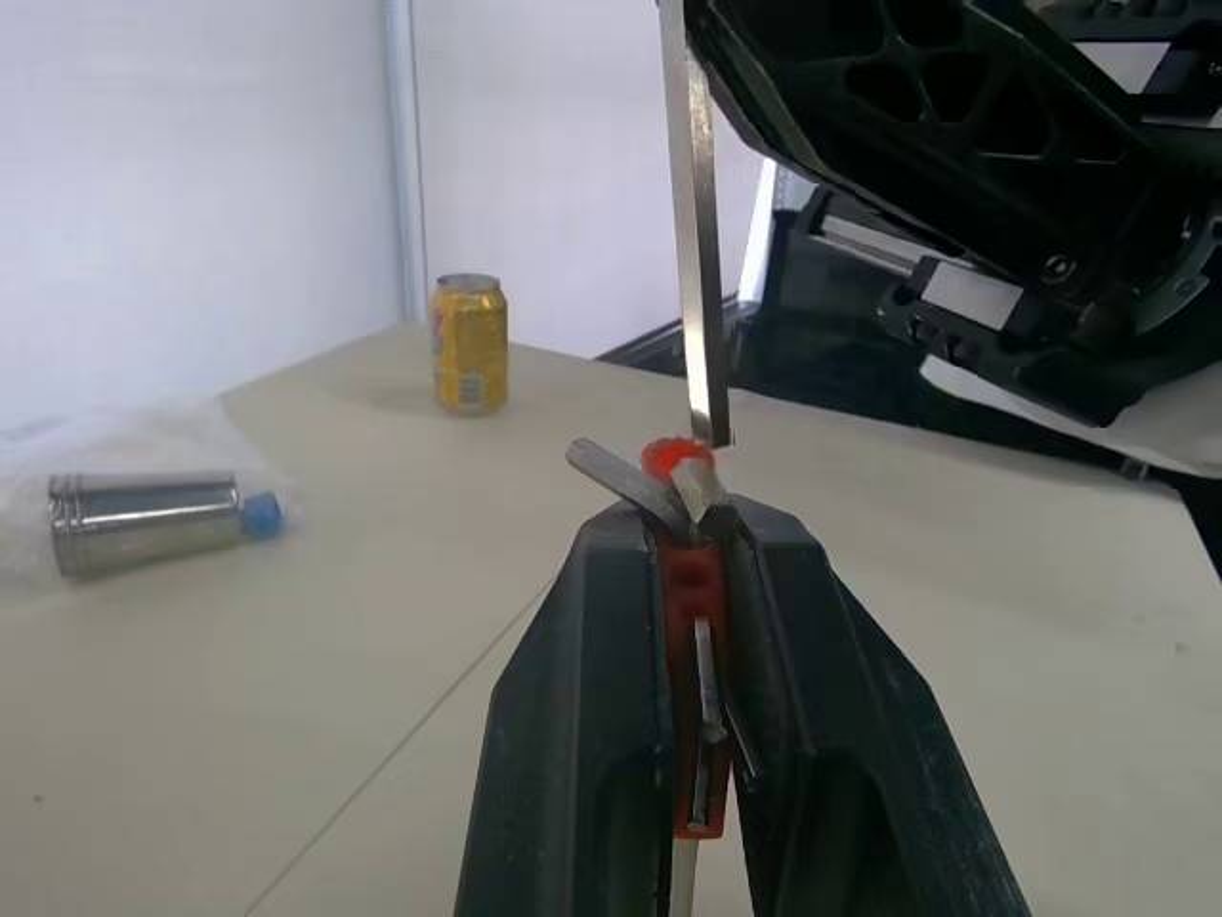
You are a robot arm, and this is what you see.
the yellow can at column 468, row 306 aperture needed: 6.1 centimeters.
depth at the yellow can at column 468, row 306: 62.7 centimeters.
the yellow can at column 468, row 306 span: 12.0 centimeters.
